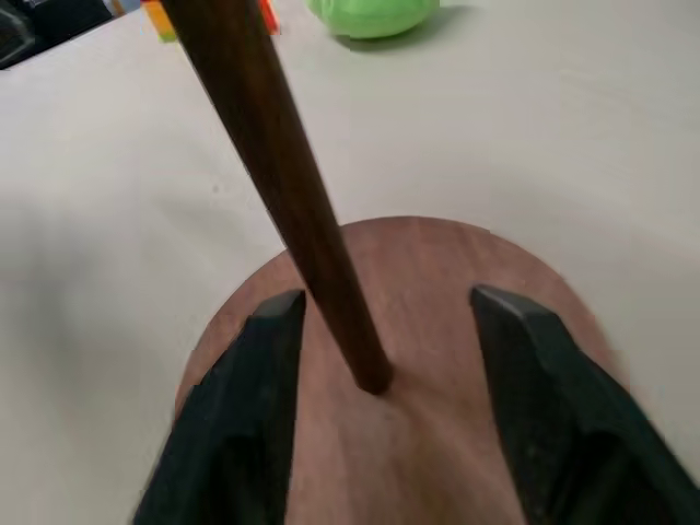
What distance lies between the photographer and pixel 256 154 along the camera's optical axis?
69 millimetres

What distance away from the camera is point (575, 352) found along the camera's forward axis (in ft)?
0.226

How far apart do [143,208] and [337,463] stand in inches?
7.85

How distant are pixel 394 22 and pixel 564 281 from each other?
0.764 ft

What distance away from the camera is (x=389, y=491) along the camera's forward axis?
0.112 m

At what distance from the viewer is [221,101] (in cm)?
6.5

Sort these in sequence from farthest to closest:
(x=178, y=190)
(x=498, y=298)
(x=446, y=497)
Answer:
(x=178, y=190)
(x=446, y=497)
(x=498, y=298)

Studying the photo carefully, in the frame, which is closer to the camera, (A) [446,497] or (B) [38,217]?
(A) [446,497]

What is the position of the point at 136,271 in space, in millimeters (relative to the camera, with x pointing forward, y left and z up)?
(217, 106, -4)

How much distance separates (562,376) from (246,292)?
0.416 feet

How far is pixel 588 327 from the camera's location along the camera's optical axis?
12.7cm

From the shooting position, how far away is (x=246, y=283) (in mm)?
173

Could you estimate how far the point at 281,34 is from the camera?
0.382 metres

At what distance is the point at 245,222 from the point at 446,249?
10.8cm

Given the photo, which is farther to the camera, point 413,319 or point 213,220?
point 213,220

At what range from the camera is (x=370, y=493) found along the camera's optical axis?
0.113 metres

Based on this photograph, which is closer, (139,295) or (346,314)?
(346,314)

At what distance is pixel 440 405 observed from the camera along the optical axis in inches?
4.91

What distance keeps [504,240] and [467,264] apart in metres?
0.018

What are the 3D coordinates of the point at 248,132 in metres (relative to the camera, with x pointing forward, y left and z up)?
(0.067, 0.015, 0.021)

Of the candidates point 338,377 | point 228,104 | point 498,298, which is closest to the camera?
point 228,104

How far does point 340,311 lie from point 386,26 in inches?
10.47

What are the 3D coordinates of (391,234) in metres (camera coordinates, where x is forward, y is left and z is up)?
(0.174, -0.019, 0.012)
